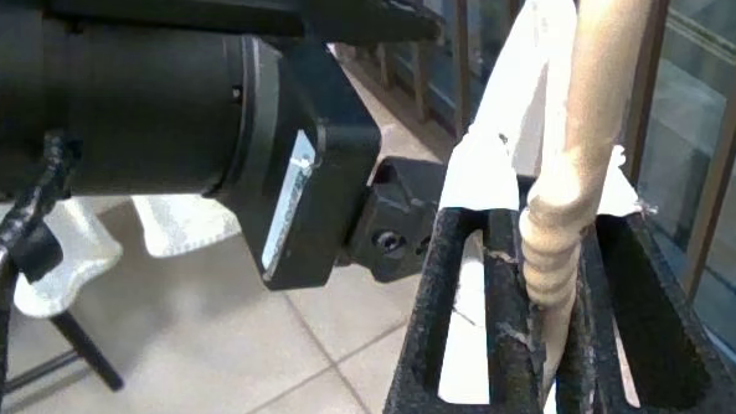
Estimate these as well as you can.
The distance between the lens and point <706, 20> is 0.78m.
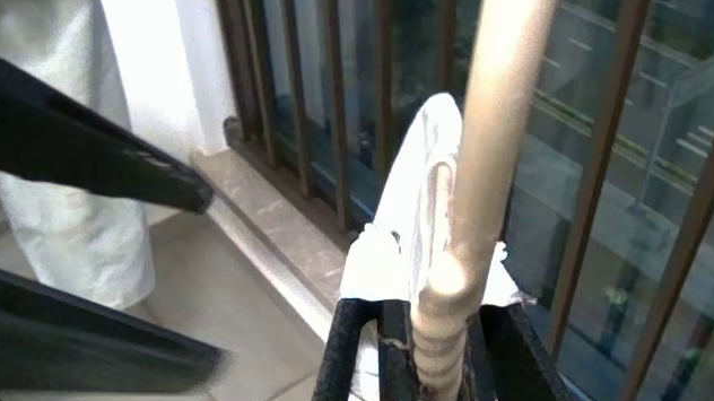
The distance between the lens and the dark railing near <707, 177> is 0.68m.
